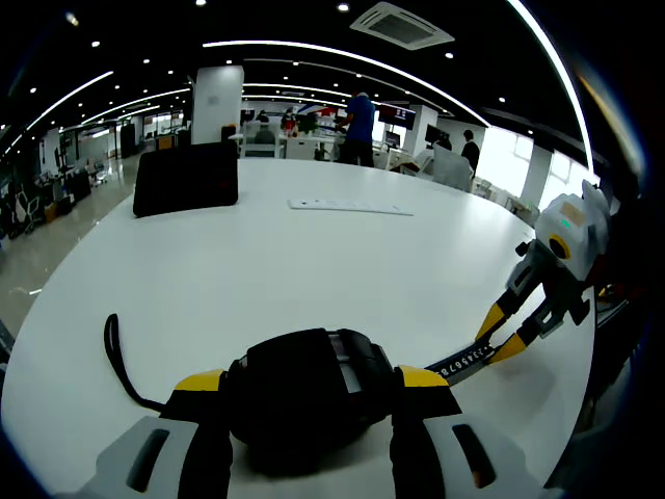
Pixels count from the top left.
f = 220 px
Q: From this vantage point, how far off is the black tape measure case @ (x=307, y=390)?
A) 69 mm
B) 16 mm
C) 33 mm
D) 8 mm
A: A
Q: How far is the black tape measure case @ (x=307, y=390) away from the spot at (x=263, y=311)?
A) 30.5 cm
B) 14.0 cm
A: B
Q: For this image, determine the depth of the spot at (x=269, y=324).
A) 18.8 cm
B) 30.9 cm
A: A
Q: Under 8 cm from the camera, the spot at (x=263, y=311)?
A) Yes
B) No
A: B
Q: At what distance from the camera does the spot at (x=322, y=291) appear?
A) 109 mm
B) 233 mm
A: B
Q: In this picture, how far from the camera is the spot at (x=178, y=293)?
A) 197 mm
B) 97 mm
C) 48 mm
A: A
